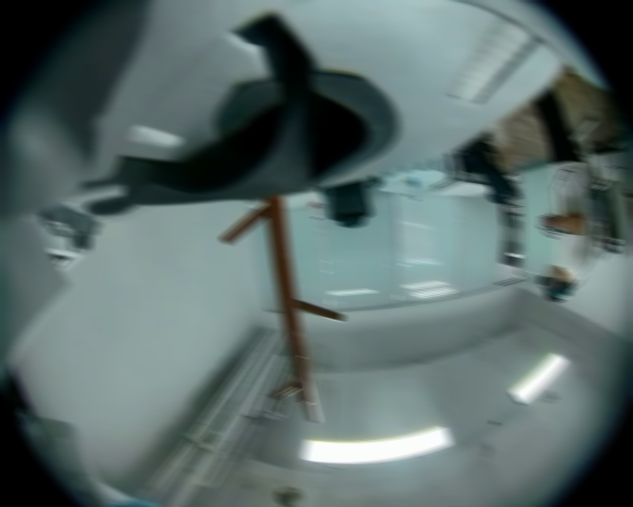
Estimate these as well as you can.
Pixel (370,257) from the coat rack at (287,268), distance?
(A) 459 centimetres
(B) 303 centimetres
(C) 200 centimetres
(C)
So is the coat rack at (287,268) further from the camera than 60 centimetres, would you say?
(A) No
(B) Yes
(A)
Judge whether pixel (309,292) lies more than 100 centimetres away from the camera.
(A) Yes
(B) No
(A)
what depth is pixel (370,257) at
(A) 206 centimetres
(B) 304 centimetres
(A)
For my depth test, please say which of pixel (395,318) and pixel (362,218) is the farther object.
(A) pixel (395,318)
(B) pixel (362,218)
(A)
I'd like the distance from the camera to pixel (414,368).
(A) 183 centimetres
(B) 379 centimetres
(A)
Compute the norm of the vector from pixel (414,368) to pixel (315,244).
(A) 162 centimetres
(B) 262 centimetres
(B)
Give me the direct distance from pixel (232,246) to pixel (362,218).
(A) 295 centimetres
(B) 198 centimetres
(B)
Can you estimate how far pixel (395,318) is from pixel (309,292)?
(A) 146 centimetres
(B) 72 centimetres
(A)
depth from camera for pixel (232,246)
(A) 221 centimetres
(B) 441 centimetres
(A)
